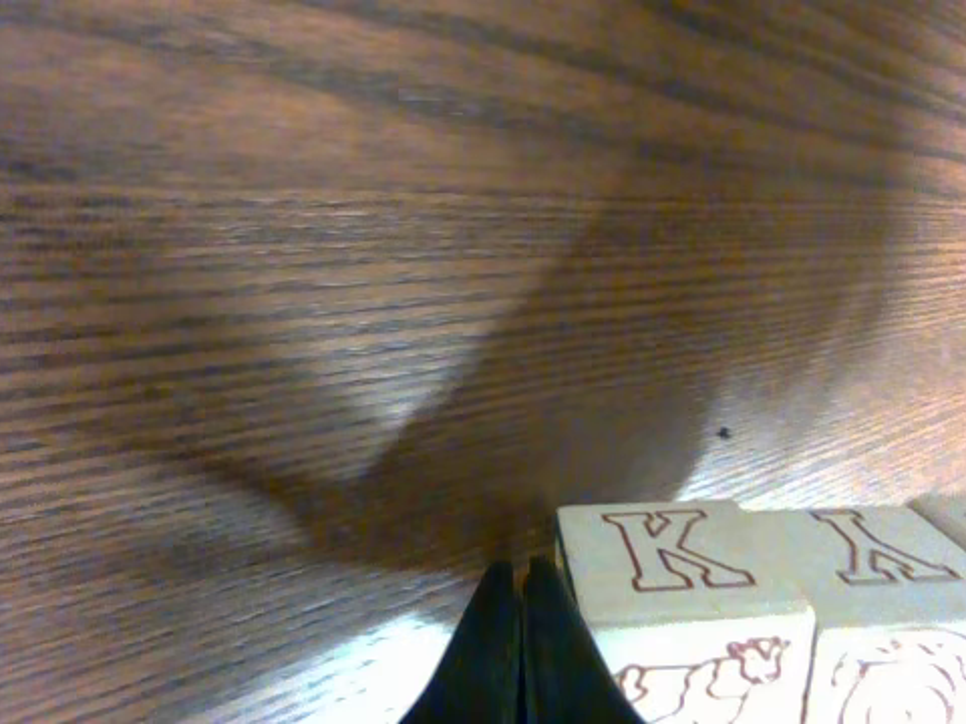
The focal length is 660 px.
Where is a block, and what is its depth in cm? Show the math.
Location: (699, 624)
Opposite edges: (582, 612), (812, 612)
Size in pixels = 812 − 582 = 230 px
Physical size ≈ 2.8 cm
Depth = focal length × physical size ÷ size in pixels = 660 × 2.8 ÷ 230 = 8.0 cm
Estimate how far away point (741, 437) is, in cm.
14.3
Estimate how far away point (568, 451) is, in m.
0.112
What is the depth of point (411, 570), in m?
0.097
